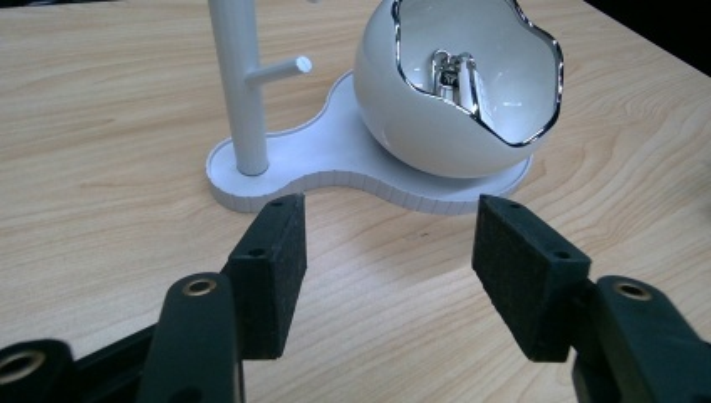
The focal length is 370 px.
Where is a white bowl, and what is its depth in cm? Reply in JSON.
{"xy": [458, 140], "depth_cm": 19.2}
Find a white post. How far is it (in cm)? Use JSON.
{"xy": [233, 15], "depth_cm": 15.8}
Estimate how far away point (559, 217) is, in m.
0.266
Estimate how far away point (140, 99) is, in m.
0.279
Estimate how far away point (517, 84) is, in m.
0.258
